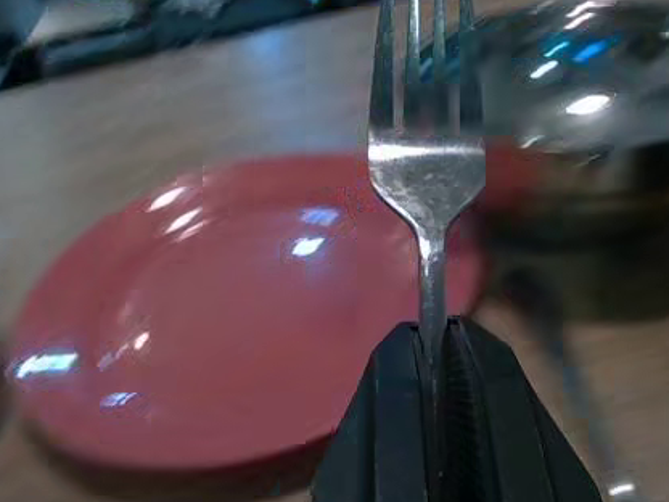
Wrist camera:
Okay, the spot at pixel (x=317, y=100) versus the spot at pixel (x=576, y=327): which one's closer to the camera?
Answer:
The spot at pixel (x=576, y=327)
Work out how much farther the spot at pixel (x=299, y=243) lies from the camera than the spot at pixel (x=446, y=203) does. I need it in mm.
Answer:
191 mm
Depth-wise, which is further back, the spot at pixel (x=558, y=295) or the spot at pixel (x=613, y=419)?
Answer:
The spot at pixel (x=558, y=295)
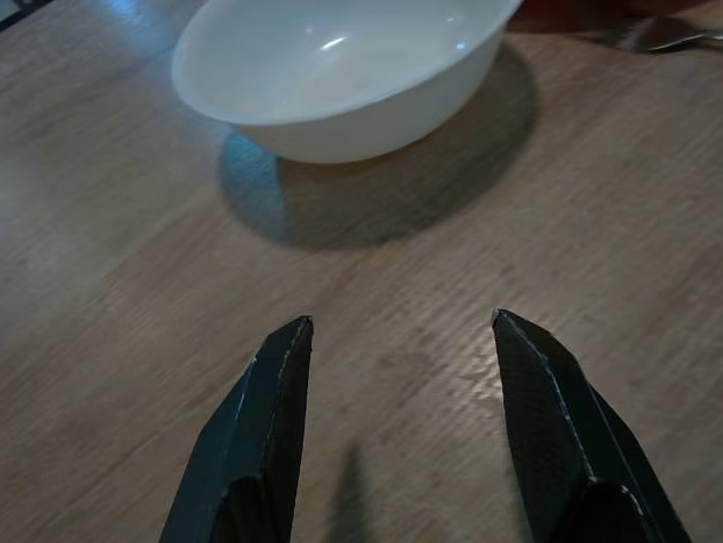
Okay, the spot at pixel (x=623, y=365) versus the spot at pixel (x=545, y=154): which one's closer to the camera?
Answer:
The spot at pixel (x=623, y=365)
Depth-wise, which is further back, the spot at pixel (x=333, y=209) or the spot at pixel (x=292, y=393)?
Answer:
The spot at pixel (x=333, y=209)
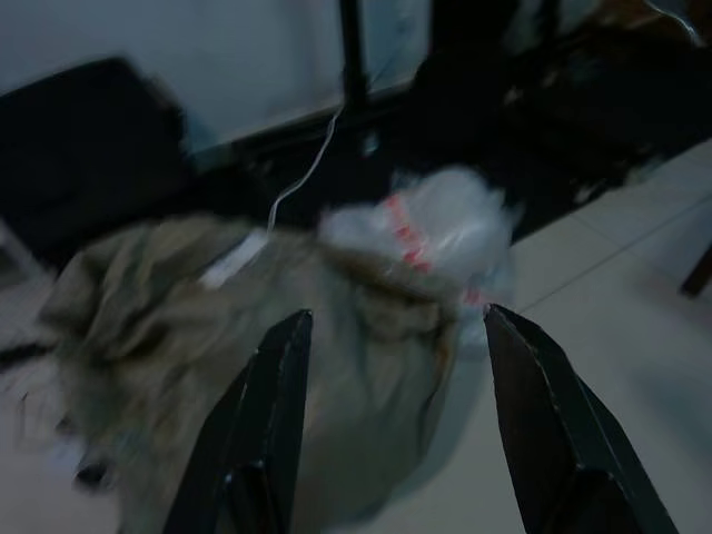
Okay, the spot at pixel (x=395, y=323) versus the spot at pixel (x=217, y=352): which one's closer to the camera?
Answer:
The spot at pixel (x=217, y=352)
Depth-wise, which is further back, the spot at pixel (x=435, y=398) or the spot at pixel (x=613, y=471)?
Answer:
The spot at pixel (x=435, y=398)
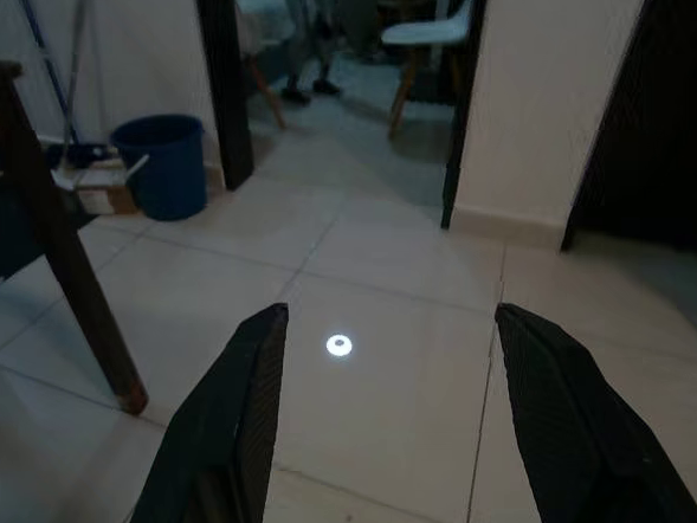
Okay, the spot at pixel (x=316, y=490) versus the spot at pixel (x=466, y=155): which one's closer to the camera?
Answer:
The spot at pixel (x=316, y=490)
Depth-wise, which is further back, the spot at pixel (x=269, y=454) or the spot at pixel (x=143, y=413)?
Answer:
The spot at pixel (x=143, y=413)
